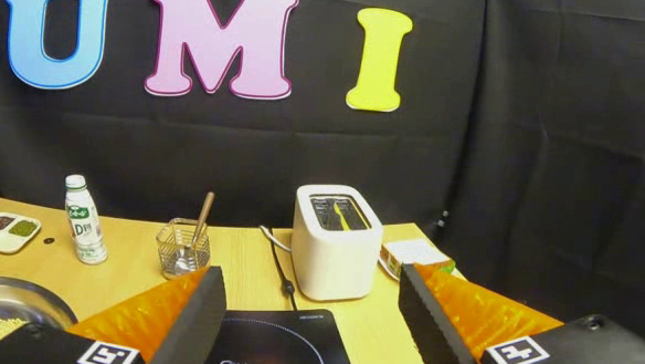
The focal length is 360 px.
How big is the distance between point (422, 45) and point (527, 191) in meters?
0.62

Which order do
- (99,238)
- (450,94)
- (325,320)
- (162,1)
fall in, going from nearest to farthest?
(325,320), (99,238), (162,1), (450,94)

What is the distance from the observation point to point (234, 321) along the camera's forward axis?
20.08 inches

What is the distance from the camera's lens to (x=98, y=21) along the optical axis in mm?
686

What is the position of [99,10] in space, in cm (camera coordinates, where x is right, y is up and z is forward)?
(-58.3, 46.9, 67.4)

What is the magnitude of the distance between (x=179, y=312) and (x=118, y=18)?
3.008 feet

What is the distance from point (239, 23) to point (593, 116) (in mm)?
1032

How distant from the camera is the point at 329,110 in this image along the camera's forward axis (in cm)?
97.5

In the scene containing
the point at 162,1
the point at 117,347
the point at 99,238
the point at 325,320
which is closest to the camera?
the point at 117,347

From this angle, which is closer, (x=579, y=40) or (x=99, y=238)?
(x=99, y=238)

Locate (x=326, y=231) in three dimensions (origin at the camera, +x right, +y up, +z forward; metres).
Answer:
(0.007, -0.093, 0.574)

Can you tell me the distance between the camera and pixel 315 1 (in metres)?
0.83

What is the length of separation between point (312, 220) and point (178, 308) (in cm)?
49.4

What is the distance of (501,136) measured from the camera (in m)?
1.05

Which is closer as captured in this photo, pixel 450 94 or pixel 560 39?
pixel 560 39

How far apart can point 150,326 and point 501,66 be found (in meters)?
1.21

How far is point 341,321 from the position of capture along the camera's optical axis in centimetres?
58.1

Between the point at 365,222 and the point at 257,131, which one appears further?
the point at 257,131

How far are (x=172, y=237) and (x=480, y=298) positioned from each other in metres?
0.68

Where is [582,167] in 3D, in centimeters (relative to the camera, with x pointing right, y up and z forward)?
(74.8, 0.1, 82.0)

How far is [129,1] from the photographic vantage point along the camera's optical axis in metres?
0.70

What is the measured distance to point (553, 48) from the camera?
2.728ft

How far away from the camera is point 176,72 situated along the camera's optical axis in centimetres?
81.3
